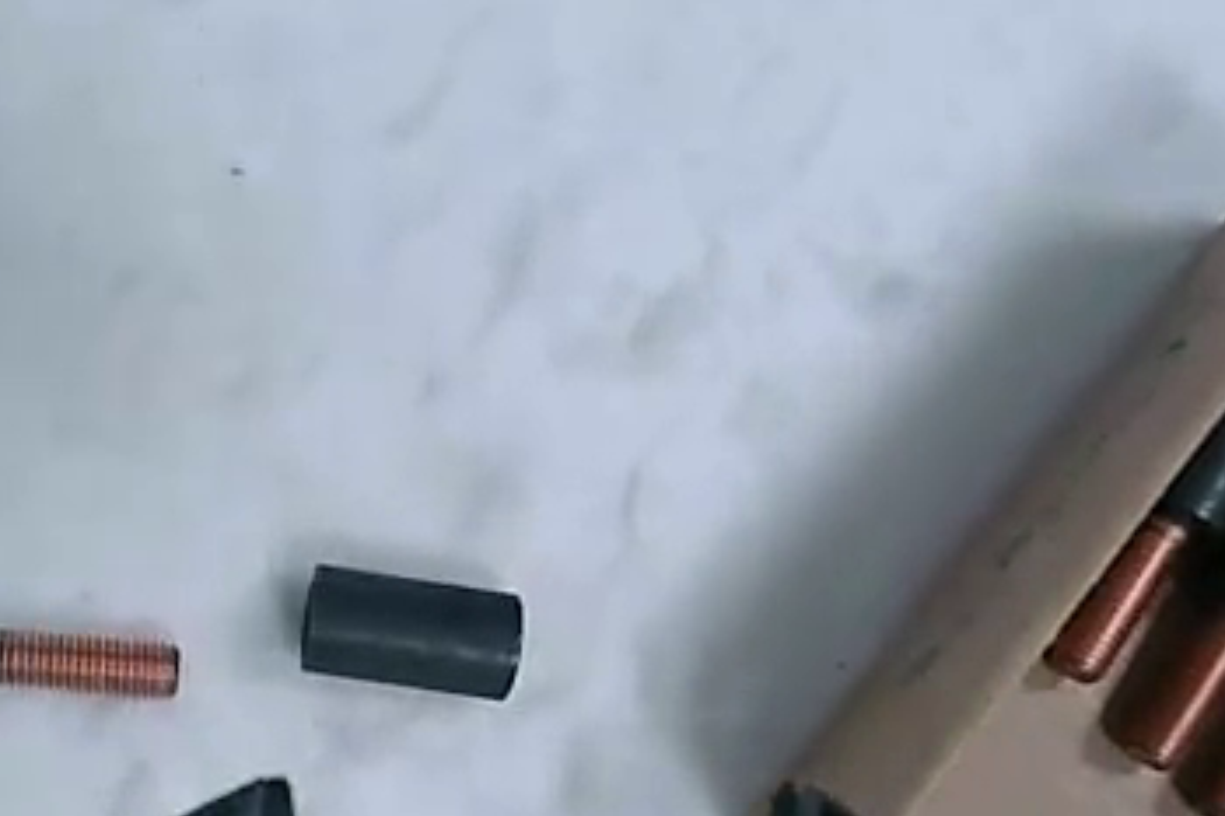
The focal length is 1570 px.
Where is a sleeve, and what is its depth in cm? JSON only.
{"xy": [414, 628], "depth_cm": 24.9}
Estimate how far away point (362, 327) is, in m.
0.27
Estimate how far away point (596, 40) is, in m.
0.28
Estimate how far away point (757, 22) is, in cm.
28.4
